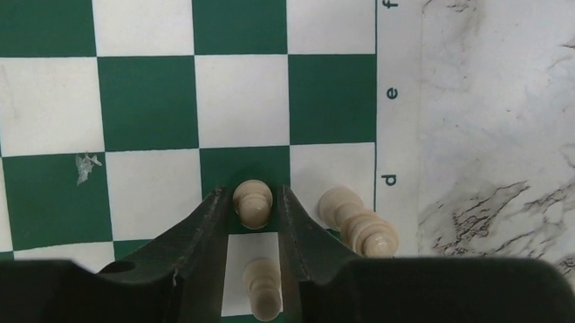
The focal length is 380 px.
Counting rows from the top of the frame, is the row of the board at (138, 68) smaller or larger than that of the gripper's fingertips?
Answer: smaller
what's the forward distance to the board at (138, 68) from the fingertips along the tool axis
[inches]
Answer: 1.4in
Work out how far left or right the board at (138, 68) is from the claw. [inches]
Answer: left: 1.7in
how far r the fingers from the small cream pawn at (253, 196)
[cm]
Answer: 0.5cm
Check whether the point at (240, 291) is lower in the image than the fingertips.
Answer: yes
